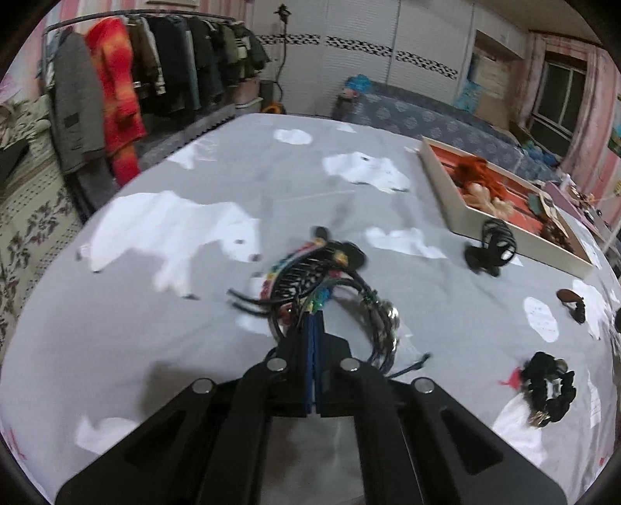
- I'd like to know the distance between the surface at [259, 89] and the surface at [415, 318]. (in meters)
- Approx. 3.248 m.
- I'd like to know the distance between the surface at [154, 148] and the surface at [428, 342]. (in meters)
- Approx. 1.601 m.
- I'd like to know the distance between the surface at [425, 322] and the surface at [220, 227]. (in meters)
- Approx. 0.174 m.
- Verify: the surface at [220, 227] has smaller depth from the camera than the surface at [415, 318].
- No.
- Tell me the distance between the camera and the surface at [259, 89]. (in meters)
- Approx. 2.466 m.
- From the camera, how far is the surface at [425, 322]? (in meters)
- Approx. 0.145 m.
